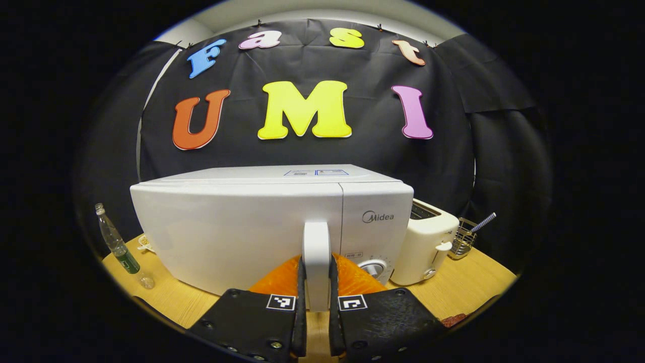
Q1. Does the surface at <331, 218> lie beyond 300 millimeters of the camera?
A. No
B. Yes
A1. A

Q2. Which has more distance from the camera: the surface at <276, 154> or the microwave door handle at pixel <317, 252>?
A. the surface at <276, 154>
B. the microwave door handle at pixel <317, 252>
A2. A

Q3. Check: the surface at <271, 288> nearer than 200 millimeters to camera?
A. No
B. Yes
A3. B

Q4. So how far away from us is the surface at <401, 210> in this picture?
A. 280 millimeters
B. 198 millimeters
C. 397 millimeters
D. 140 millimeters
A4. D

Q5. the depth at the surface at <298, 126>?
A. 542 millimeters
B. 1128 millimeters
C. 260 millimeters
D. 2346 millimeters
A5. A

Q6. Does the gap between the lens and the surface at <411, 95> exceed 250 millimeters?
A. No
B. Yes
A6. B

